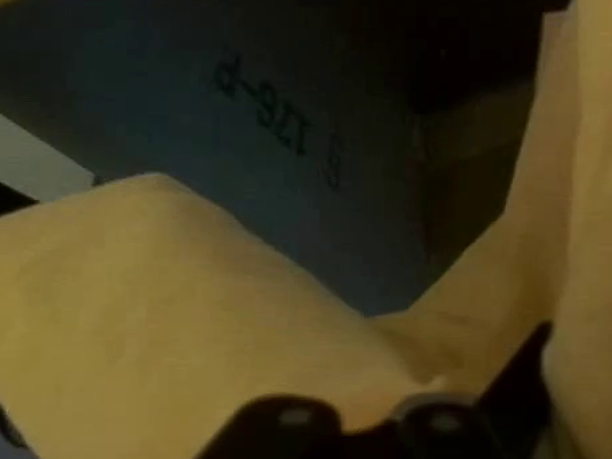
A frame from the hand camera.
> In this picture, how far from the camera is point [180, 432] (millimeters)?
Depth: 165 millimeters.
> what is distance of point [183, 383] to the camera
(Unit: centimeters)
Depth: 16.7 centimeters.
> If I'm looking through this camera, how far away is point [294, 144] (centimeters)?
About 49.0 centimeters.
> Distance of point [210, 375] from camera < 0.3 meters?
yes
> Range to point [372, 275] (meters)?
0.529 meters, roughly.
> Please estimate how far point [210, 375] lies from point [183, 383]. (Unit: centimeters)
It's about 0.5 centimeters.
